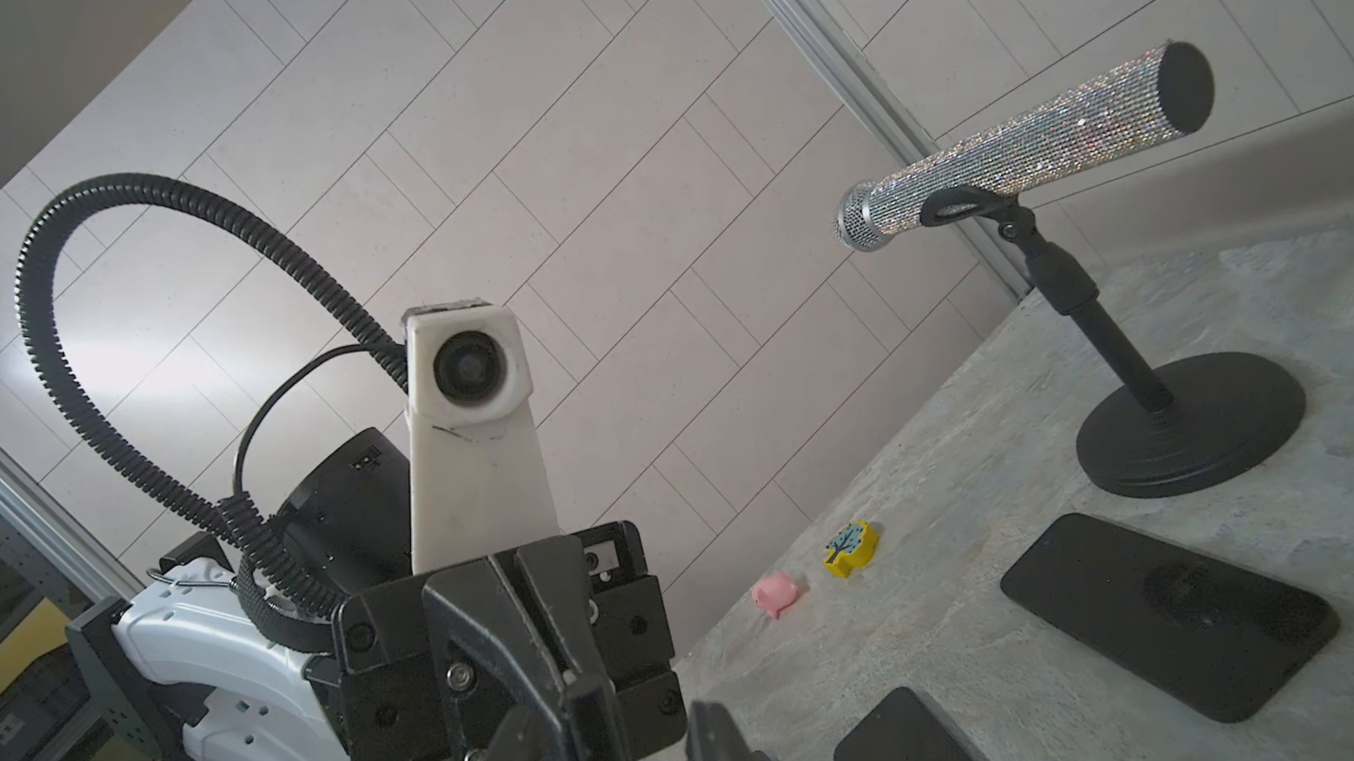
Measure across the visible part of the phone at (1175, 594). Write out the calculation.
True size ≈ 7.3 cm
Edges: (1131, 670), (1199, 553)
Size in the image = √((1199 - 1131)² + (670 - 553)²) = 135 px
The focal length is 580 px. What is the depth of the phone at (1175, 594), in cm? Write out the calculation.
Distance from the camera = focal length × true size / size in the image = 580 × 7.3 / 135 = 31.4 cm
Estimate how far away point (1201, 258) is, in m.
0.486
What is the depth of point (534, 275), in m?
0.726
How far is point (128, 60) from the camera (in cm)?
67.7
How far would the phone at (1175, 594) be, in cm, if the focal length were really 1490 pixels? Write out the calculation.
Distance from the camera = focal length × true size / size in the image = 1490 × 7.3 / 135 = 80.6 cm
